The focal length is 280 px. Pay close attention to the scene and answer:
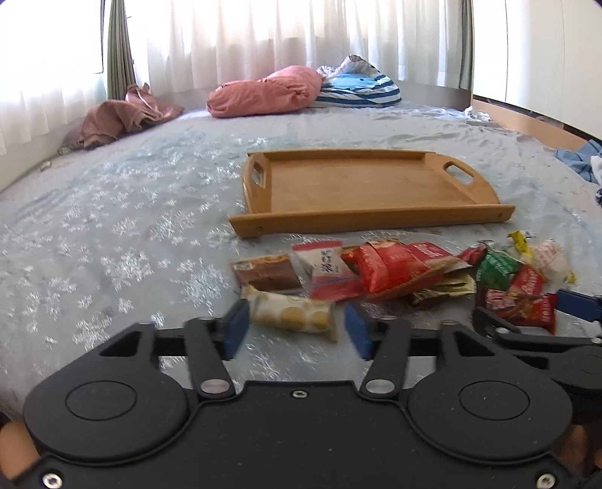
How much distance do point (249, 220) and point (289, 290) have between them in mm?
105

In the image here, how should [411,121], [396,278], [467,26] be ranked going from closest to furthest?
[396,278] < [411,121] < [467,26]

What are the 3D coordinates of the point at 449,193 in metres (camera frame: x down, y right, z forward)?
(-0.067, 0.230, 0.386)

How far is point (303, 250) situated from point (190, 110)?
170.1 cm

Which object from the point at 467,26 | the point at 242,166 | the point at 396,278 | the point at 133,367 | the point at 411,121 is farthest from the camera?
the point at 467,26

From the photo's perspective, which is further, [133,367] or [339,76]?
[339,76]

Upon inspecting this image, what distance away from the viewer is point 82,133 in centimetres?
93.2

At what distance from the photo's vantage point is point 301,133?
0.758 m

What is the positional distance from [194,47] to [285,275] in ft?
5.874

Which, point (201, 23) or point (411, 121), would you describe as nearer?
point (411, 121)

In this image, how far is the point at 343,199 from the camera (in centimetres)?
36.1

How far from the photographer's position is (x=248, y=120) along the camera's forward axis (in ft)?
3.300

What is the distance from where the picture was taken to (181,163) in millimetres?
519

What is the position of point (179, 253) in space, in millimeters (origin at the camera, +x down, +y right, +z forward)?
(16, -124, 271)

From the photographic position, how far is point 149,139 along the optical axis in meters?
0.877

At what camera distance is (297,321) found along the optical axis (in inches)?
6.98

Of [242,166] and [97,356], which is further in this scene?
[242,166]

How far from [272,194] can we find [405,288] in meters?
0.244

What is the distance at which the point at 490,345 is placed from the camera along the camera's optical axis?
71 mm

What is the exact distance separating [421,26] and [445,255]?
74.21 inches

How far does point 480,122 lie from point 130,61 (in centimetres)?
199.2

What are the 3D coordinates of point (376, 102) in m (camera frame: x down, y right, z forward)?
(-0.681, 0.387, 1.264)

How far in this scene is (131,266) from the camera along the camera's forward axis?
250 millimetres
